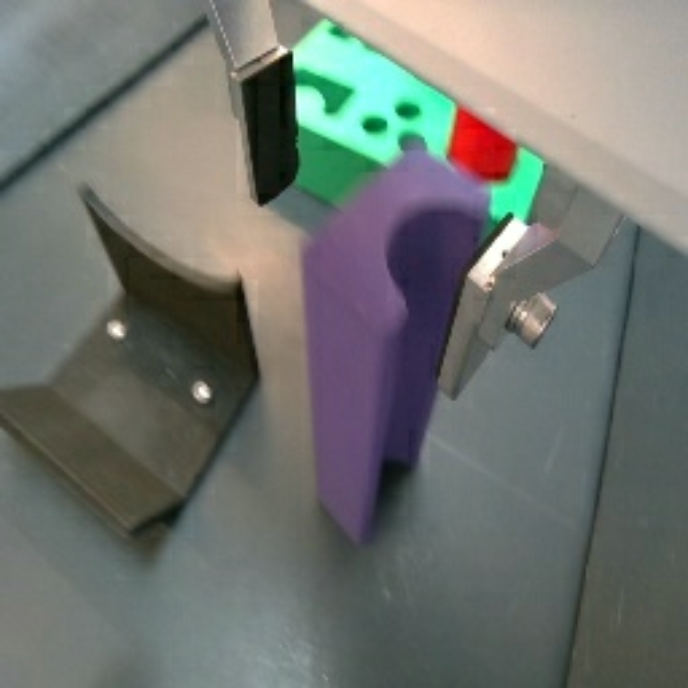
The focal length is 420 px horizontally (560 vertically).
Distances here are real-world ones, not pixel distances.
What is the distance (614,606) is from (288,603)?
16.1 centimetres

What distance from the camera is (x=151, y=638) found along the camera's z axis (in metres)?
0.213

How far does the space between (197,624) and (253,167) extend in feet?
0.570

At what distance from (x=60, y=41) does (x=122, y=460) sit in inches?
13.68

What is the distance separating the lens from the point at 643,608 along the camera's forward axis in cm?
19.3

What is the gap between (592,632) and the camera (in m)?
0.202

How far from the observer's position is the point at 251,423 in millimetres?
267

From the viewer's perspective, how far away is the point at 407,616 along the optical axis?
218mm

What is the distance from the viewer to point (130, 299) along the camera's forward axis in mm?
303

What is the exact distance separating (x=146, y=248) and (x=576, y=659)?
11.29 inches

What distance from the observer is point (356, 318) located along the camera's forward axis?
0.131 metres

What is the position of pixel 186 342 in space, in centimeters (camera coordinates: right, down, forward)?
(-10.2, -0.1, 28.6)

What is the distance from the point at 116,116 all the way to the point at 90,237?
0.437 feet

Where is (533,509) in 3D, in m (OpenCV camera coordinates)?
(0.115, 0.072, 0.243)

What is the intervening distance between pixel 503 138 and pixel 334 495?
0.206 meters

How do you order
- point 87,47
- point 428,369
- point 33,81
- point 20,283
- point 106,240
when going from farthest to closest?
point 87,47 > point 33,81 > point 20,283 > point 106,240 > point 428,369

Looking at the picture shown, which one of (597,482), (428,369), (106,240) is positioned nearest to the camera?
(428,369)

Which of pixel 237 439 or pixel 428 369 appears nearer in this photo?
pixel 428 369

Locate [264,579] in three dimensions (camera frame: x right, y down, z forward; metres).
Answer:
(-0.039, 0.096, 0.226)

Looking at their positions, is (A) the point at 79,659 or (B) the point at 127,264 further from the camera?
(B) the point at 127,264

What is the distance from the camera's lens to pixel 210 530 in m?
0.237

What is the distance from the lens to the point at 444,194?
14.1cm

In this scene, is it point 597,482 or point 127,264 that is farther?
point 127,264
